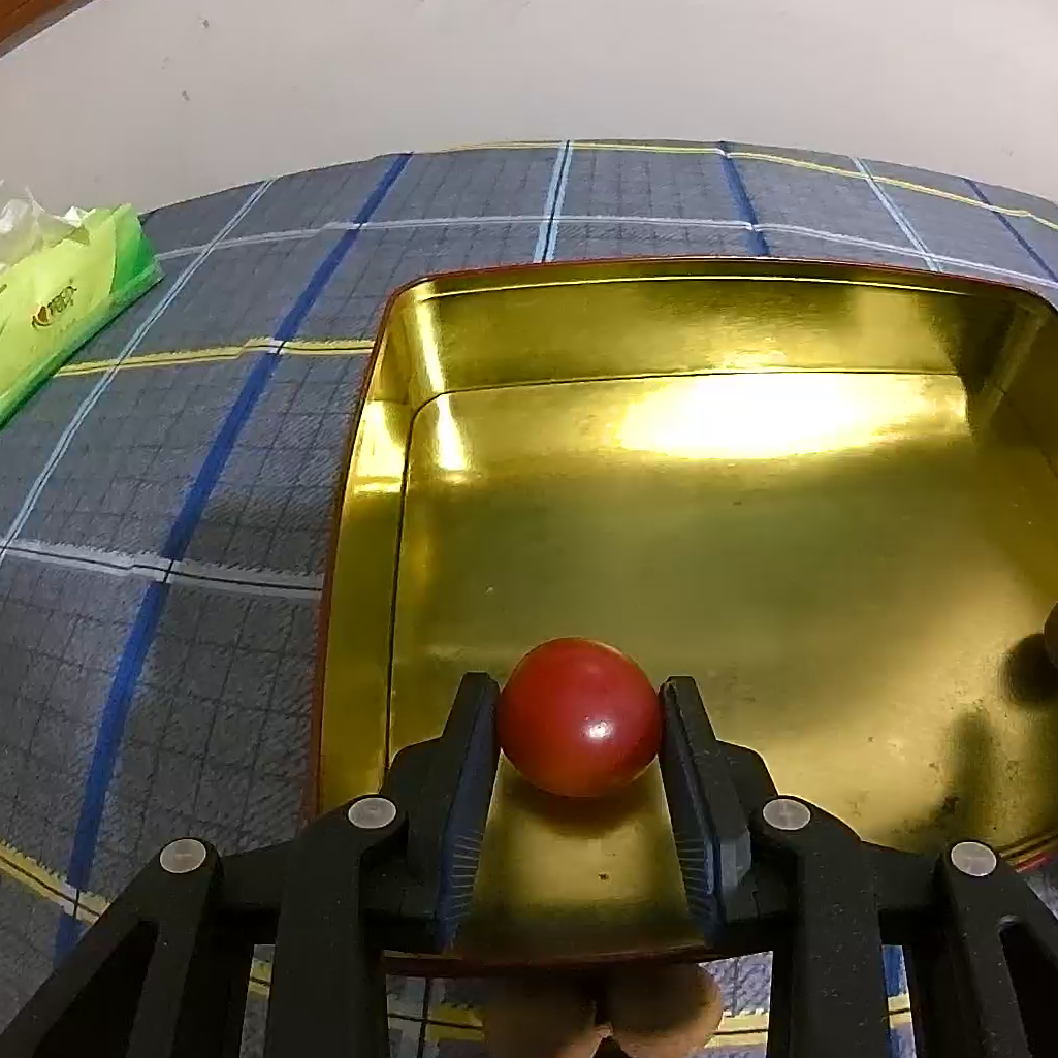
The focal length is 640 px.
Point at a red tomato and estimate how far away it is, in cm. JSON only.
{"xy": [580, 720], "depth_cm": 10.5}
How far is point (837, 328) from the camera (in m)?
0.204
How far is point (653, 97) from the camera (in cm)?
44.0
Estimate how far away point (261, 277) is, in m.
0.280
